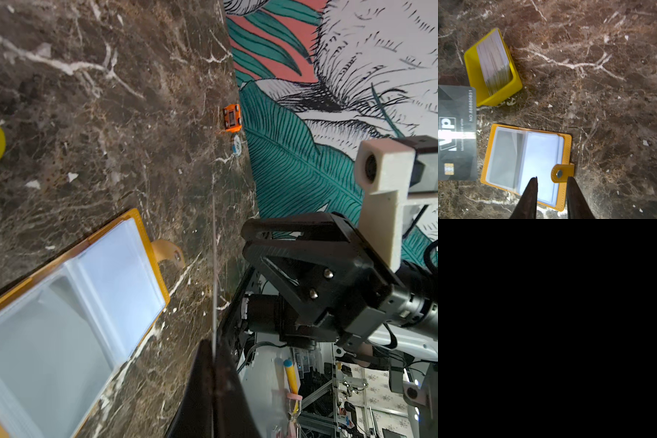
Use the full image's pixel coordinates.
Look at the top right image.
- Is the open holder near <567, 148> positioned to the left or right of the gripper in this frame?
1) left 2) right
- 2)
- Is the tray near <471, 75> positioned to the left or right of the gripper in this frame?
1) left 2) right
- 1)
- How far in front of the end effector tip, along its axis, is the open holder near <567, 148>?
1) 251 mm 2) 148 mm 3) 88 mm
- 3)
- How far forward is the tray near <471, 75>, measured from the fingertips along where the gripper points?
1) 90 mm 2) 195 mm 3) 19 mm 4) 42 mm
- 2)
